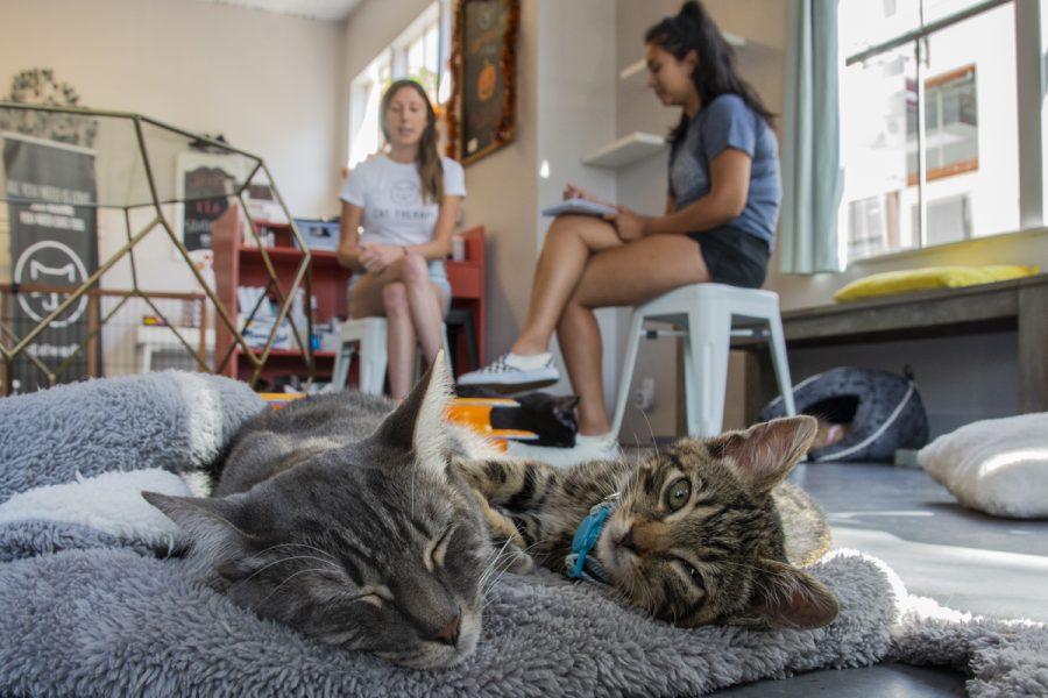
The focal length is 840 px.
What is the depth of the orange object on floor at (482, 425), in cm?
235.4
